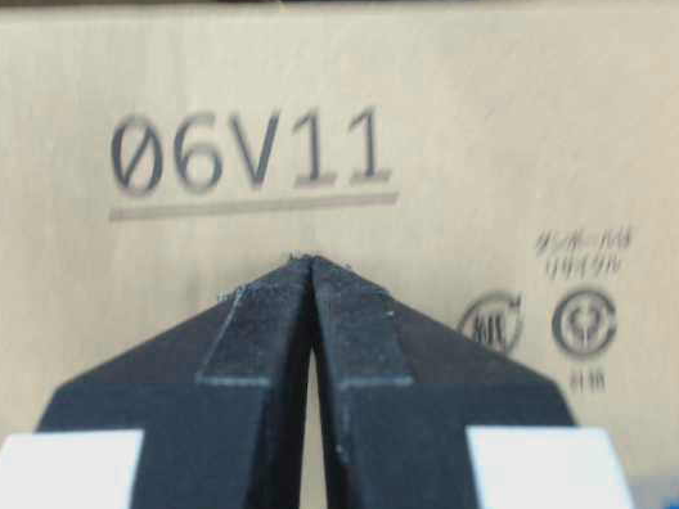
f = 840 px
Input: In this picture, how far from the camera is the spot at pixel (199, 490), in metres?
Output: 0.077 metres
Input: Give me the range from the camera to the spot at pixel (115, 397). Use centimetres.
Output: 9.2 centimetres
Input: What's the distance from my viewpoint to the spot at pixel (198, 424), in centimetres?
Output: 8.7 centimetres
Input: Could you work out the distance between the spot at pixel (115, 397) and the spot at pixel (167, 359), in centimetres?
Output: 1.3 centimetres
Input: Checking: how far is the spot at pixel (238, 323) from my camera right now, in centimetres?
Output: 11.8 centimetres
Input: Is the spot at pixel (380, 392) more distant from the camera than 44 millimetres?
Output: yes
